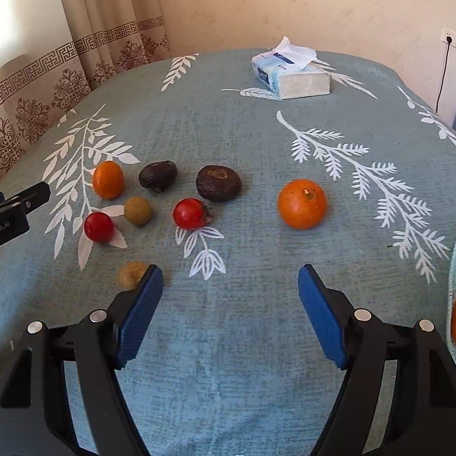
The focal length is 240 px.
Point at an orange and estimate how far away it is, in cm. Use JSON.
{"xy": [302, 200], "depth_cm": 16.7}
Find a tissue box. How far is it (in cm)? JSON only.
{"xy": [272, 68], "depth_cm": 31.7}
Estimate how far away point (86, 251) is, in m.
0.196
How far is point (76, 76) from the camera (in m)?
0.476
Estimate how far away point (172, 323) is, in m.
0.146
